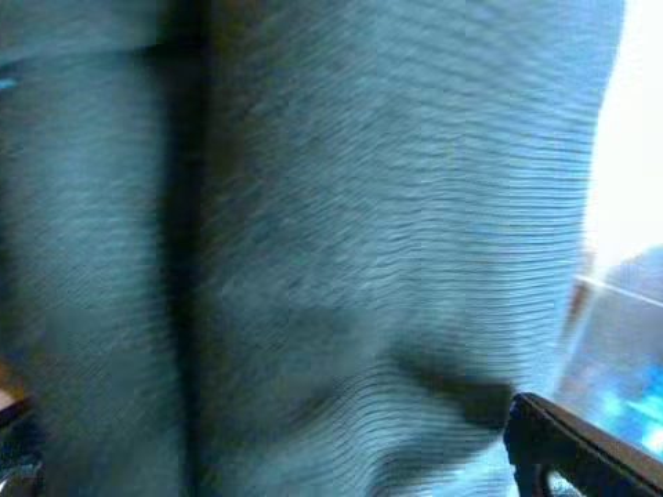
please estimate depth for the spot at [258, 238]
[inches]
2.7
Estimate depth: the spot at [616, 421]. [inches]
11.6
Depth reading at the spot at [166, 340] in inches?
2.9
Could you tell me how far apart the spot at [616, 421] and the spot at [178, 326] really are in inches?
12.4
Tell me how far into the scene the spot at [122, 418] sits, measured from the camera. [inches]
2.9
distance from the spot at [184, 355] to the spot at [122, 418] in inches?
0.6
